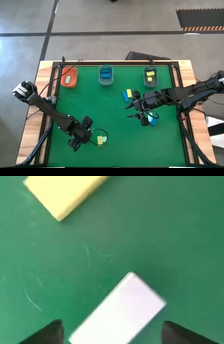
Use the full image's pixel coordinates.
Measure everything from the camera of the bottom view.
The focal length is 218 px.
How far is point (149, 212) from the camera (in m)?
0.141
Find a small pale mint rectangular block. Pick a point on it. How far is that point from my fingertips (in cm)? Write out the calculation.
Where the fingertips would meet: at (113, 329), depth ≈ 11.0 cm
Small pale mint rectangular block: at (117, 320), depth ≈ 13.6 cm
Forward = object depth − fingertip depth = 13.6 − 11.0 = 2.6 cm
Right of the fingertips ≈ 0.4 cm
Down from the fingertips ≈ -0.1 cm
Straight-line distance = √(forward² + right² + down²) = √(2.6² + 0.4² + (-0.1)²) = 2.6 cm
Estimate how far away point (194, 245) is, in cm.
14.3
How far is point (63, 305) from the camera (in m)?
0.151
